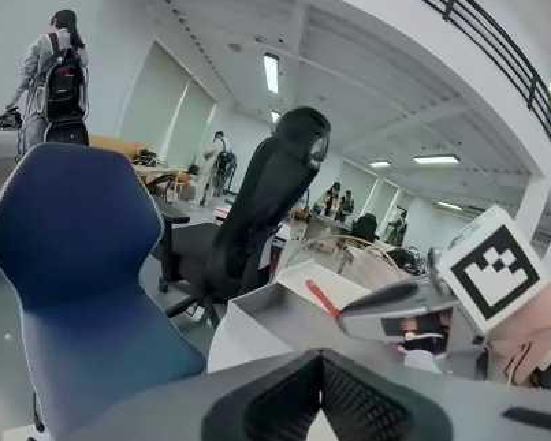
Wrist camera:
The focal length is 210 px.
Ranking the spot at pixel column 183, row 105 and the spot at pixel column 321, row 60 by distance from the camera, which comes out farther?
The spot at pixel column 183, row 105.
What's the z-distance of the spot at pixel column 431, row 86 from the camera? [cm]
182 centimetres.
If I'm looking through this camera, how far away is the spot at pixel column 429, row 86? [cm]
184 centimetres.
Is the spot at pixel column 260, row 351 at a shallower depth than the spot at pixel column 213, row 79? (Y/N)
Y.
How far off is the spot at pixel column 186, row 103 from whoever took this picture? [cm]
413 centimetres.
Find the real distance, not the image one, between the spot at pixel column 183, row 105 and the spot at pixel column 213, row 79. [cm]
101 centimetres.
